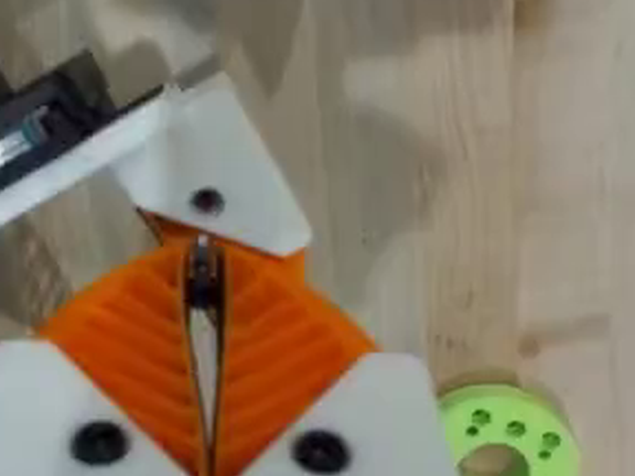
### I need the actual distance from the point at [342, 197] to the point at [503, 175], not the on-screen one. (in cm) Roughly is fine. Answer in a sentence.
The point at [342, 197] and the point at [503, 175] are 8 cm apart.

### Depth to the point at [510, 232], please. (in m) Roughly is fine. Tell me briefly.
The depth of the point at [510, 232] is 0.42 m.

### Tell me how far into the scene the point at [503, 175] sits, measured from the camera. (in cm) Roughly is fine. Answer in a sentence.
The range from the camera to the point at [503, 175] is 42 cm.

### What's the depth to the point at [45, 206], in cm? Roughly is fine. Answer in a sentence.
The camera is separated from the point at [45, 206] by 40 cm.

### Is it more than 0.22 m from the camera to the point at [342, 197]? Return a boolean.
True

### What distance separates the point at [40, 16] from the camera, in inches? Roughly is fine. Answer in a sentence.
The camera is separated from the point at [40, 16] by 15 in.

